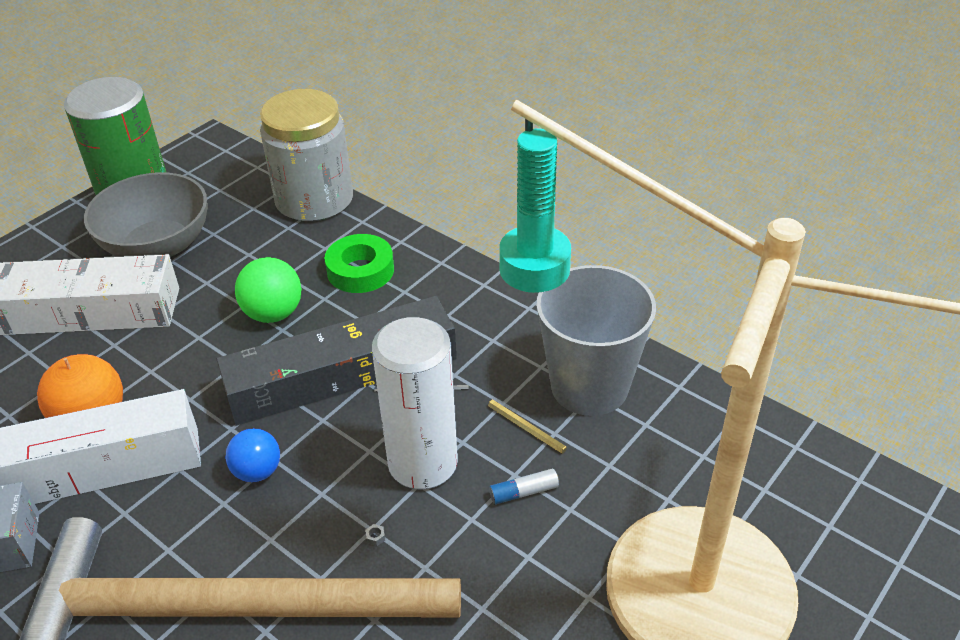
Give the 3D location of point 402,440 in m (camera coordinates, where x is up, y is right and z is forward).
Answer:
(-0.085, -0.055, 0.704)

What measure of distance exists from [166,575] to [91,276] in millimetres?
301

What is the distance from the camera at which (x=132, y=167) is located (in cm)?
97.9

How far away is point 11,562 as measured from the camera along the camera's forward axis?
69.6 centimetres

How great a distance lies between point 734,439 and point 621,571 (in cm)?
16.6

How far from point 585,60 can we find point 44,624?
2.567 meters

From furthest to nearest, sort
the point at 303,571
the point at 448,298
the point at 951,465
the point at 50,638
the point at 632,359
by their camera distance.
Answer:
the point at 951,465
the point at 448,298
the point at 632,359
the point at 303,571
the point at 50,638

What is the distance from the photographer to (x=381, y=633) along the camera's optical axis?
0.660 metres

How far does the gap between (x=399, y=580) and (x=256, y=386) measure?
20.5 centimetres

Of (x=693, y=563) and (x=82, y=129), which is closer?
(x=693, y=563)

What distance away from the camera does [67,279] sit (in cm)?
86.6

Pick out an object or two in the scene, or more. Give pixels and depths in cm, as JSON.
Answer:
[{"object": "nut", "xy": [375, 530], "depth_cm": 71.6}]

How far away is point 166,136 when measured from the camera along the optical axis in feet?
8.862

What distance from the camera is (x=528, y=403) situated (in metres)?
0.805

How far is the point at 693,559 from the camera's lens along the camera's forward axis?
0.653m

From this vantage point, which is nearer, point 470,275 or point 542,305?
point 542,305

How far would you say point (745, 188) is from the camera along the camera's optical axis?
2.470m

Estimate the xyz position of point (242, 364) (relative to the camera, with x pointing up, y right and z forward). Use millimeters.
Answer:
(-35, -189, 791)
